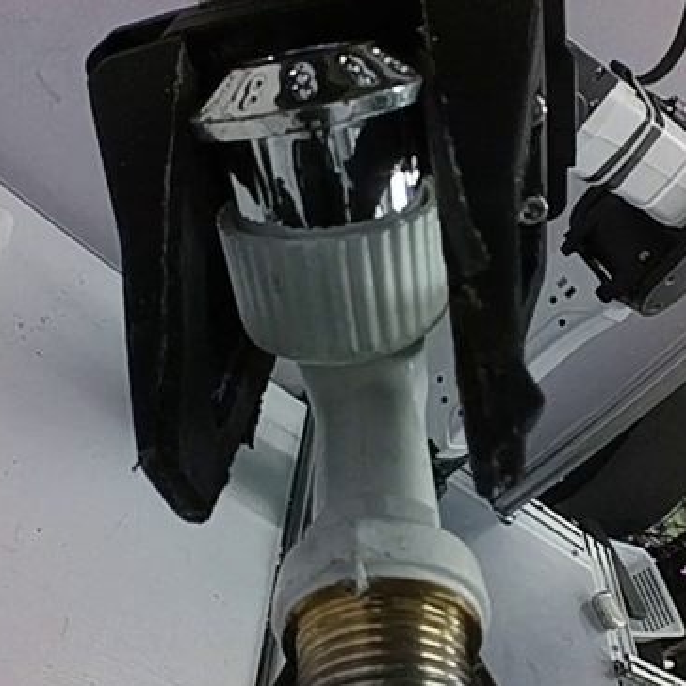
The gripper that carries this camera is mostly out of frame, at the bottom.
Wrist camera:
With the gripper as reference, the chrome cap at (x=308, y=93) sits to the left.
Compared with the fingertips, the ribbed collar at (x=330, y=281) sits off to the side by one centimetre left.
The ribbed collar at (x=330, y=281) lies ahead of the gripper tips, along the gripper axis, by two centimetres.
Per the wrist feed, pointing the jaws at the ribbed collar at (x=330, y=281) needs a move up.
